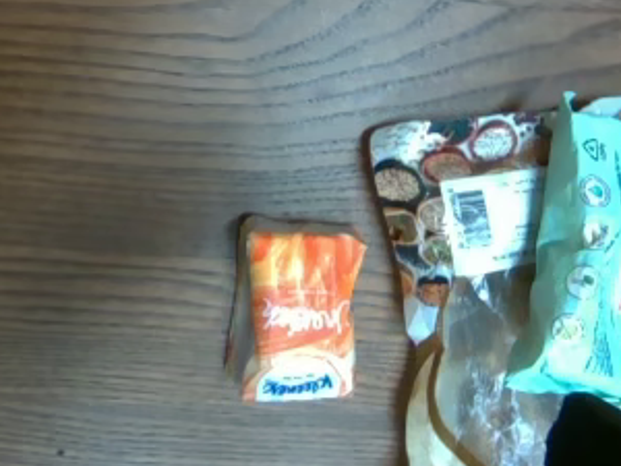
Tell me how far into the scene point (410, 417) sits, measured from the camera. (in m)
Answer: Depth: 0.319 metres.
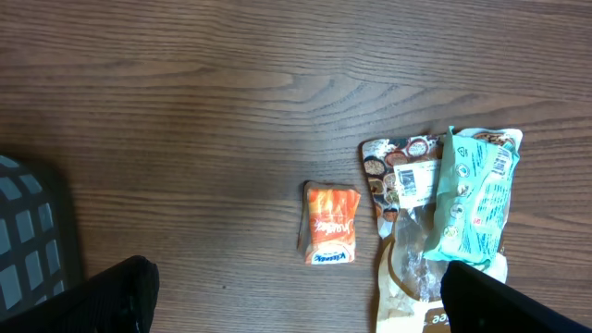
Tell me how far into the scene point (47, 246) sits, measured from the camera. (in m)
Answer: Depth: 0.234 metres.
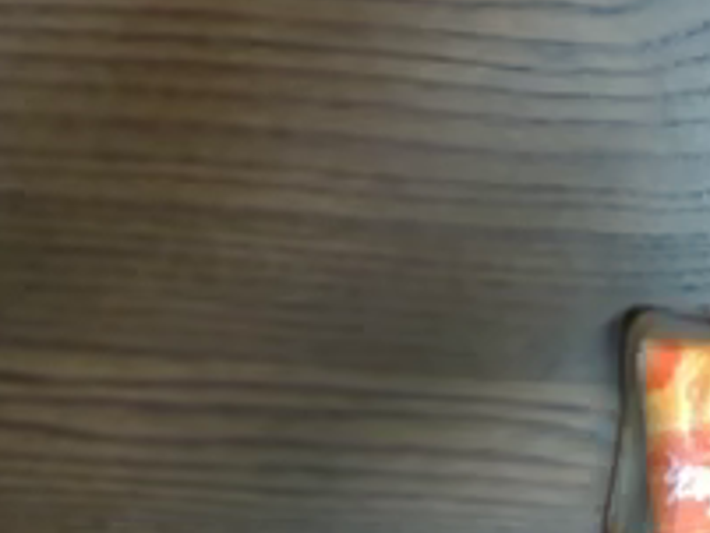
Tell me how far into the scene point (174, 33) sits, measured from the camera. (in m)
Answer: Depth: 0.298 metres.
